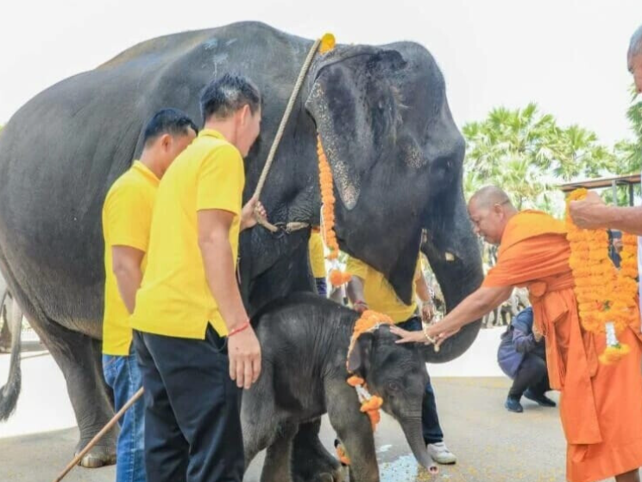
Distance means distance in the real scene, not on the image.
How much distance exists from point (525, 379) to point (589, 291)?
321 cm

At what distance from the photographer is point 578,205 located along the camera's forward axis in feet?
7.72

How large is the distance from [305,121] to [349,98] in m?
0.26

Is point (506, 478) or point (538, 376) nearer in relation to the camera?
point (506, 478)

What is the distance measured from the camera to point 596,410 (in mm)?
3355

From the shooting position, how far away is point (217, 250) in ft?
7.51

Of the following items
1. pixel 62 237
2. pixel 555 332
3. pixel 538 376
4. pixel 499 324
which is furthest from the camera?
pixel 499 324

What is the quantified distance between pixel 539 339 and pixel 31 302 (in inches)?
155

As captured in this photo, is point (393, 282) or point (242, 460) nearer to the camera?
point (242, 460)

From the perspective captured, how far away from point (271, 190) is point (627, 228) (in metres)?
1.87

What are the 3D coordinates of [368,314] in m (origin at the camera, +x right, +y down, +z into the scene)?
(0.23, 0.36, 3.76)

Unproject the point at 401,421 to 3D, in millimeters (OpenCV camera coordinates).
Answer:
(378, 847, 3583)

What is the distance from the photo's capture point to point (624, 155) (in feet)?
91.9

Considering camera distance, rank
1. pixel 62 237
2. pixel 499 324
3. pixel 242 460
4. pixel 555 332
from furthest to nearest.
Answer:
1. pixel 499 324
2. pixel 62 237
3. pixel 555 332
4. pixel 242 460

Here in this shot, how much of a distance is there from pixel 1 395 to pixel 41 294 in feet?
4.28

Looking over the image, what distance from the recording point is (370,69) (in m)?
3.74

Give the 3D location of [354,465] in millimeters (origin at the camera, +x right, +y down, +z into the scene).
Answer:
(156, 1052, 3580)

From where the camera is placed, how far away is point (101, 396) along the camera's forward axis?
483 cm

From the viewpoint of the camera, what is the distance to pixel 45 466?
14.9 ft

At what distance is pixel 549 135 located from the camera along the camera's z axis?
31.4 meters

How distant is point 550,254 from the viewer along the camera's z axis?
347 cm

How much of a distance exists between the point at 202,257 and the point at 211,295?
13 cm
